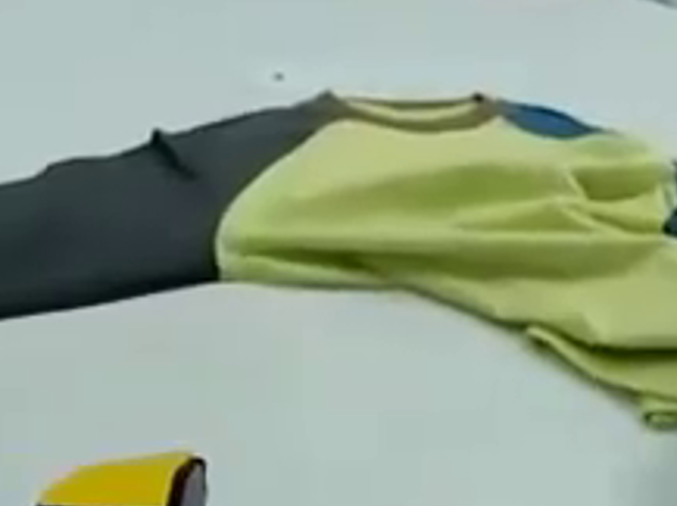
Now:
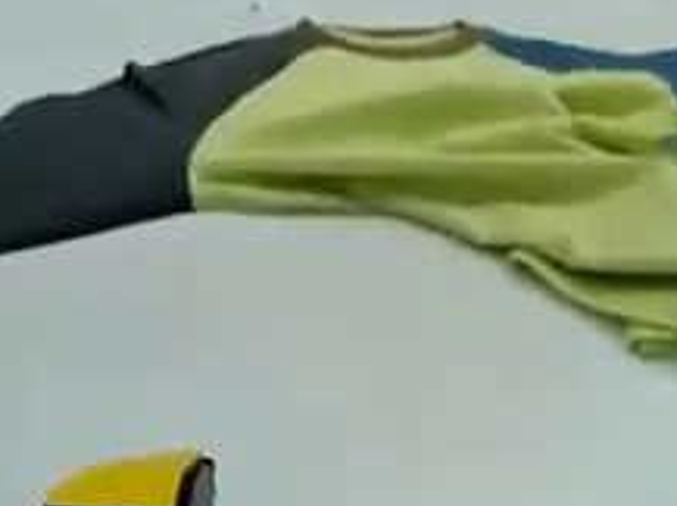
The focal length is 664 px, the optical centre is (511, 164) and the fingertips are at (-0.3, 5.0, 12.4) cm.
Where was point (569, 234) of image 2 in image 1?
[583, 311]
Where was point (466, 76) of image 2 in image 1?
[485, 153]
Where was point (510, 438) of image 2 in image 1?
out of view
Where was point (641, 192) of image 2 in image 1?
[653, 269]
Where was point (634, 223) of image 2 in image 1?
[647, 300]
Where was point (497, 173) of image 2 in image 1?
[515, 250]
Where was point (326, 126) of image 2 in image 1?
[349, 202]
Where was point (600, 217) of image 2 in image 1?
[614, 294]
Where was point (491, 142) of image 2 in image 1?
[509, 220]
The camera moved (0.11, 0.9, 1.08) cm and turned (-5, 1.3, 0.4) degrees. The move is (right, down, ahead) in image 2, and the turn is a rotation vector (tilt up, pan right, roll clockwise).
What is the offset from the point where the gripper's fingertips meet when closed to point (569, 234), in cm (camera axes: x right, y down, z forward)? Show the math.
In image 1: (583, 311)
Lens distortion: too large to triangulate
Depth by eye ≈ 28.4 cm
Right of the camera = (x - centre x) × depth / focal length = (569 - 511) × 28.4 / 664 = 2.5 cm
Down from the camera = (y - centre y) × depth / focal length = (234 - 164) × 28.4 / 664 = 3.0 cm
Offset = (right, down, depth) - fingertips = (2.5, 3.0, 28.4) - (-0.3, 5.0, 12.4) = (2.8, -2.0, 16.0) cm
If I closed now, would that point be between the fingertips? no
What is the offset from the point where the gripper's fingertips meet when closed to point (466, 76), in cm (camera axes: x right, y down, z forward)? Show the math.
In image 1: (485, 153)
Lens distortion: small
Without the rotation = (485, 153) rotated by (5, -1.3, -0.4) degrees = (469, 95)
Parallax in y = 95 - 76 = 19 px
Pixels from centre = 95 - 164 = -69 px
Depth = (focal length × move down - pixels from centre × move ahead) / parallax = (664 × 0.9 - (-69) × 1.08) / 19 = (597.6 - (-74.52)) / 19 = 672.12 / 19 = 35.4 cm
Right of the camera = (x - centre x) × depth / focal length = (466 - 511) × 35.4 / 664 = -2.4 cm
Down from the camera = (y - centre y) × depth / focal length = (76 - 164) × 35.4 / 664 = -4.7 cm
Offset = (right, down, depth) - fingertips = (-2.4, -4.7, 35.4) - (-0.3, 5.0, 12.4) = (-2.1, -9.7, 23.0) cm
If I closed now, would that point be between the fingertips? no
